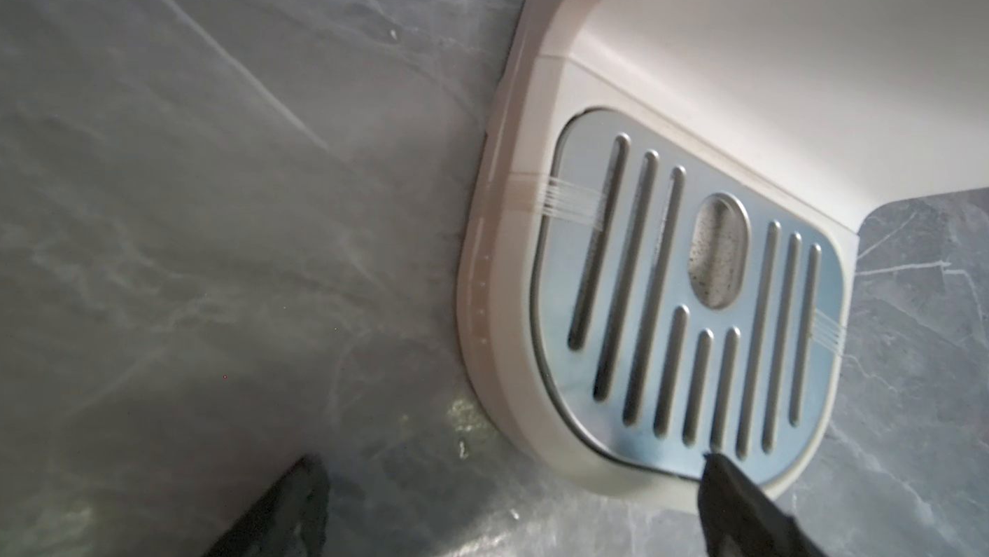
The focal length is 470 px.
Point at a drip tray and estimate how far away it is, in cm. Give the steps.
Position in the image: (686, 298)
Opposite edges: (649, 468), (716, 170)
Span in pixels = √((716 - 649)² + (468 - 170)²) = 305 px
Real span ≈ 7.2 cm
Distance from the camera = focal length × real span / span in pixels = 470 × 7.2 / 305 = 11.1 cm
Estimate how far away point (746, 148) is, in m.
0.13
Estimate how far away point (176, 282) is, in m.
0.09
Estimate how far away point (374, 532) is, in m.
0.10
